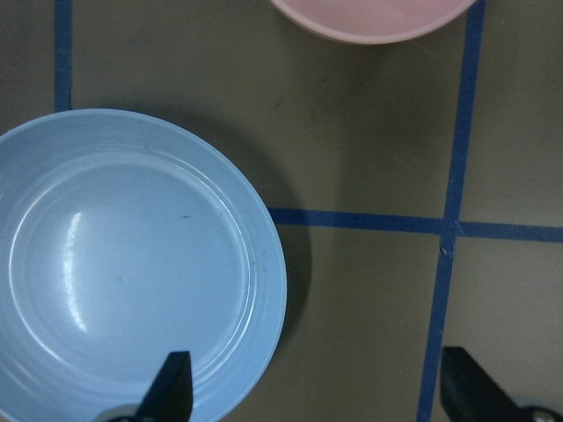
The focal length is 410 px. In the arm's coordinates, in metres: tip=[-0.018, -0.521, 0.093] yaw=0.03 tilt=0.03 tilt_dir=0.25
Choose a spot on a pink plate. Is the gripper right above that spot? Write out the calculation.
Pink plate: at (348, 21)
Spot straight below the gripper: (298, 289)
Gap right in the picture: about 0.029 m
Gap up in the picture: about 0.153 m
Picture right, in the arm's axes = (cos(yaw), sin(yaw)) = (cos(0.03), sin(0.03)) = (1.000, 0.030)
Picture up, in the arm's axes = (-sin(yaw), cos(yaw)) = (-0.030, 1.000)
Move = gap right * picture right + gap up * picture up = 0.029 * (1.000, 0.030) + 0.153 * (-0.030, 1.000) = (0.024, 0.154) m
Target = tip + move = (-0.018, -0.521) + (0.024, 0.154) = (0.006, -0.367) m
Length of the move = sqrt(0.024^2 + 0.154^2) = 0.156 m
Lined up (within 0.02 m)? 0.156 >= 0.02, so no
